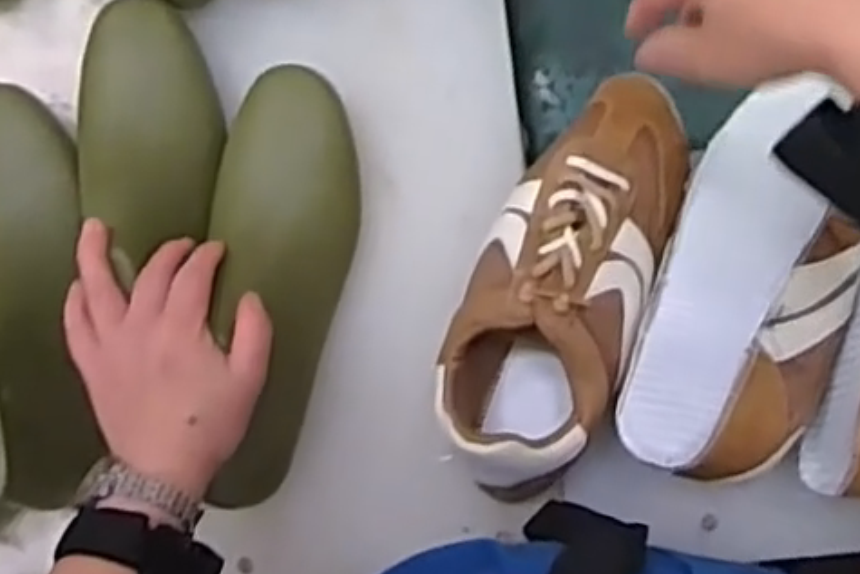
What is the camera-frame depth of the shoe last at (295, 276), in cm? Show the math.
Opposite edges: (273, 66), (267, 498)
Actual size across the line of sight ~ 24.8 cm
Size in pixels = sqrt((273 - 267)**2 + (498 - 66)**2) = 432 px
Focal length ~ 1060 px
Distance from the camera = focal length * actual size / size in pixels = 1060 * 24.8 / 432 = 60.9 cm
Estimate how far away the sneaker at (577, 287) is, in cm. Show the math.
Opposite edges: (655, 80), (480, 487)
Actual size across the line of sight ~ 24.9 cm
Size in pixels = sqrt((655 - 480)**2 + (487 - 80)**2) = 443 px
Distance from the camera = focal length * actual size / size in pixels = 1060 * 24.9 / 443 = 59.6 cm
